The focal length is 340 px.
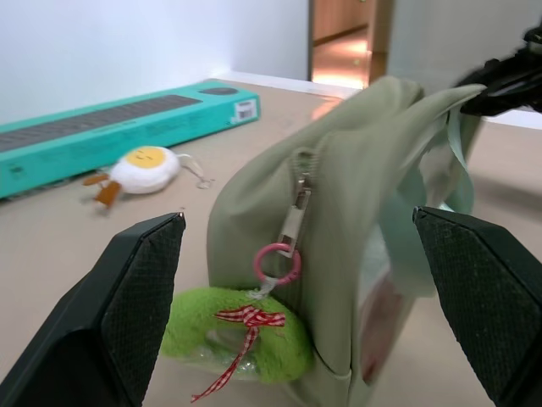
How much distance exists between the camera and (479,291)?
7.2 centimetres

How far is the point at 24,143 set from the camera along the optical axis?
44.5 centimetres

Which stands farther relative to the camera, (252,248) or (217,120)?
(217,120)

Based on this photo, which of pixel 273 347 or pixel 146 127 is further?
pixel 146 127

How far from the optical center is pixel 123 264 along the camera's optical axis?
0.07 m

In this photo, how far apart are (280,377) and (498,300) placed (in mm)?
105

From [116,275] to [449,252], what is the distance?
78 millimetres

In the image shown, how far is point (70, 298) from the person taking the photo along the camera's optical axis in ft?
0.20

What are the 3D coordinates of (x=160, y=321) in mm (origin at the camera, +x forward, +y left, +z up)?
(80, 27, -29)

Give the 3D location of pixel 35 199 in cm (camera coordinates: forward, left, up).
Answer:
(42.8, 30.6, 0.2)

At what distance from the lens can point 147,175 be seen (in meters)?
0.40

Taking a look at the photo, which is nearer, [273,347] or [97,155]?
[273,347]

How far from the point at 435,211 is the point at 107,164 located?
1.562ft

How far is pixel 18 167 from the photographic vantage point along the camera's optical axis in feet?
1.36

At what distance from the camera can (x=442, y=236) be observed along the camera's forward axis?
8.8 cm

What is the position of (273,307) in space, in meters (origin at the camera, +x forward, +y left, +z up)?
(0.139, -0.001, -0.044)

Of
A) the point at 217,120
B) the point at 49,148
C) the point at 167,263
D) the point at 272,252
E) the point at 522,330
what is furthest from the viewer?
the point at 217,120

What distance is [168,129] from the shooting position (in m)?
0.52

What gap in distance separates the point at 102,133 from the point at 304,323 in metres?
0.43

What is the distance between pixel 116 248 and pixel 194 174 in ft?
1.29

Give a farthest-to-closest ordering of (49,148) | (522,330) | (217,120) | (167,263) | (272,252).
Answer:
(217,120) → (49,148) → (272,252) → (167,263) → (522,330)

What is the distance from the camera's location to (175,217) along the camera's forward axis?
0.10 meters

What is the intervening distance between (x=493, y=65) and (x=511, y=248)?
26.5cm
